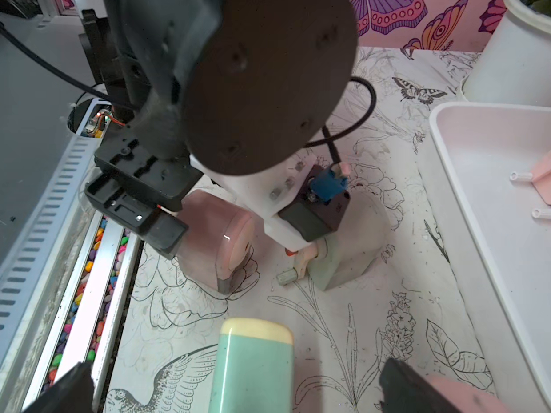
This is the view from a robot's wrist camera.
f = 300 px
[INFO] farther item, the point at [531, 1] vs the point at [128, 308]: point at [531, 1]
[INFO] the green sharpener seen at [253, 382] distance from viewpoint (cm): 19.1
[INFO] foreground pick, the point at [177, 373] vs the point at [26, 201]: point at [177, 373]
